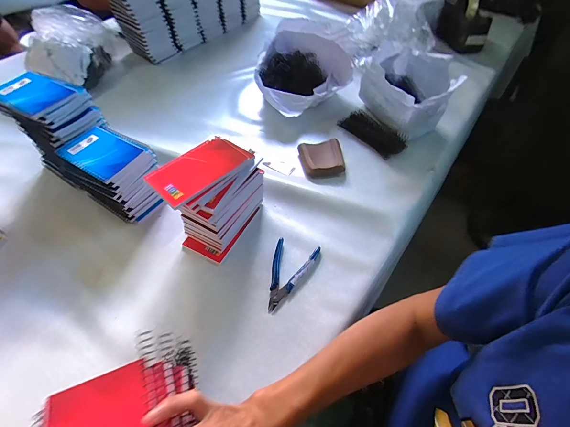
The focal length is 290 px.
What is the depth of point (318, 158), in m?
0.597
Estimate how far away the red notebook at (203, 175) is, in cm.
42.6
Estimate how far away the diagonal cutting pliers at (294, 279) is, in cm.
45.7
